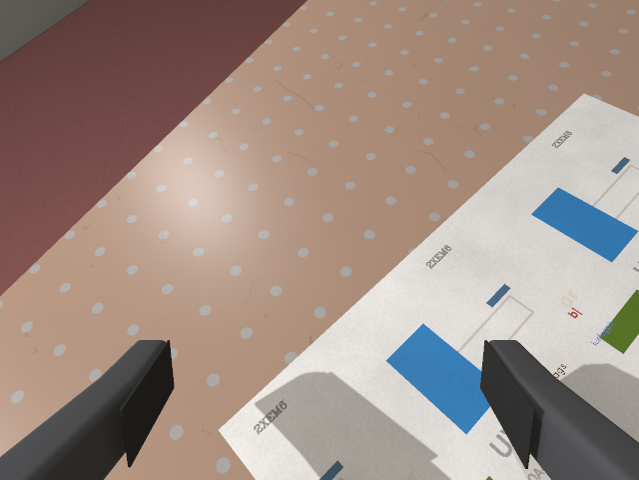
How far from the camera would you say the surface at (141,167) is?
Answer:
That's 21.7 cm.
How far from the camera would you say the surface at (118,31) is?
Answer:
That's 210.0 cm.
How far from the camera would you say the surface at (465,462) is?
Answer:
That's 13.2 cm.
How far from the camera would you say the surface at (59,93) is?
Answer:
That's 187.0 cm.
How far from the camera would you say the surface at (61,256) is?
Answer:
That's 19.2 cm.
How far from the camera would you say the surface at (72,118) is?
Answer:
That's 176.7 cm.
